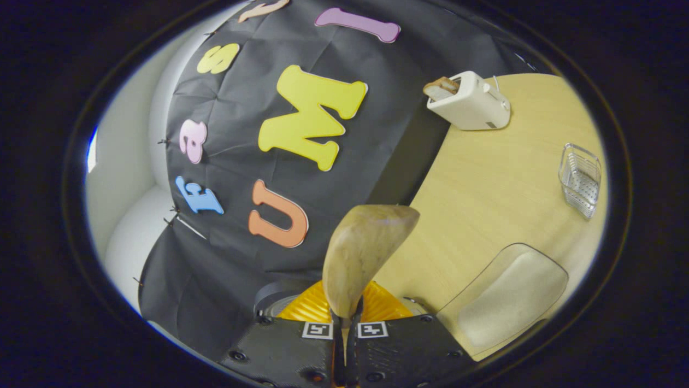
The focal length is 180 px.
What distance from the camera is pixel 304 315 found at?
7.7 cm

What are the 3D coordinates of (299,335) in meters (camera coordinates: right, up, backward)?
(-0.020, -0.070, -0.054)

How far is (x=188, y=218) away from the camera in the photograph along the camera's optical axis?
880mm

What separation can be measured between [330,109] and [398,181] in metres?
0.372

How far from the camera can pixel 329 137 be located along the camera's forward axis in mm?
584

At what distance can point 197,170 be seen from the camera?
711 mm

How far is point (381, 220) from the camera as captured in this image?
3.18 inches

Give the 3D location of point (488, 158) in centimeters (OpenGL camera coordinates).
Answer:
(38.8, 12.0, -36.4)

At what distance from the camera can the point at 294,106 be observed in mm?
529

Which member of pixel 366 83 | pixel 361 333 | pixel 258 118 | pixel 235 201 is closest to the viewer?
pixel 361 333

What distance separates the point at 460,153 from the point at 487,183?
0.590 feet

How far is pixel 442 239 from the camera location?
0.442 m

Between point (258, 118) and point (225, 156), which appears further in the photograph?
point (225, 156)

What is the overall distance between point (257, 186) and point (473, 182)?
80.2 centimetres

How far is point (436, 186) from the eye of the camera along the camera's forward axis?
57.1cm

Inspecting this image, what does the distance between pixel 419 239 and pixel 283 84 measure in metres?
0.751

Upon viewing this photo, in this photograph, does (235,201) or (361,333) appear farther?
(235,201)

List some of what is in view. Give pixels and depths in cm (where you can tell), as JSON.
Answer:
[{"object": "white toaster", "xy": [469, 100], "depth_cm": 28.8}, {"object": "spoon", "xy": [365, 254], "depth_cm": 7.9}, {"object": "wire chopstick holder", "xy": [581, 181]}]
